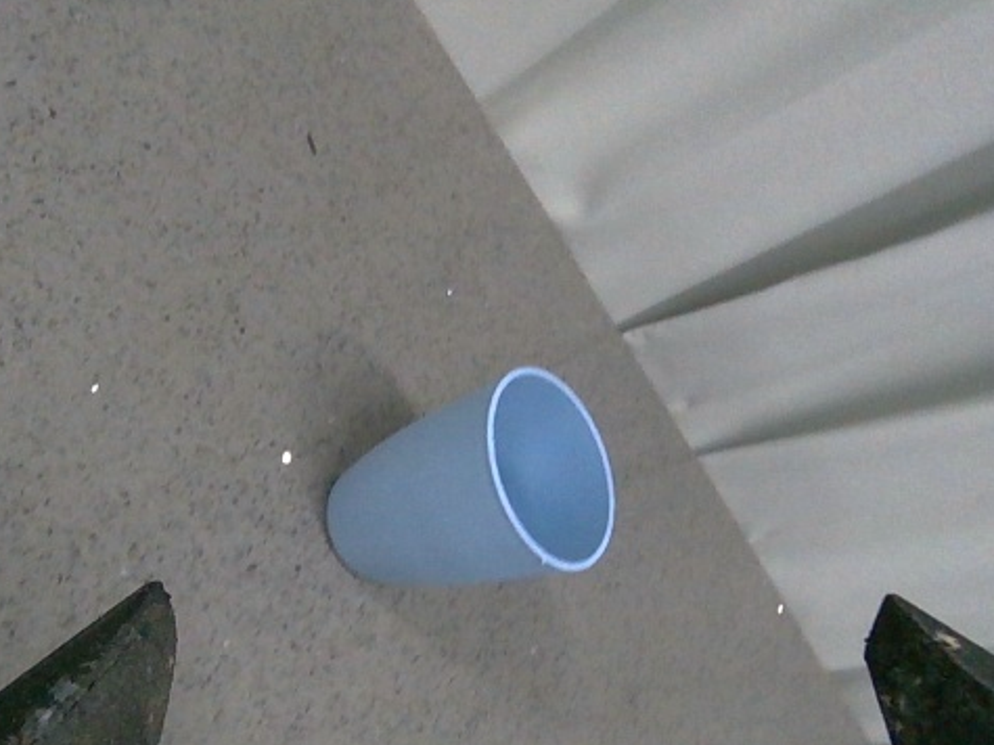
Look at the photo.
Teleop here, how wide is the blue cup at 423,507 so I can set the jaws? Measure in centimeters.
Answer: 7.0
What's the physical length of the blue cup at 423,507? Measure in centimeters.
Answer: 11.8
the depth at the blue cup at 423,507? Measure in centimeters.
Answer: 31.1
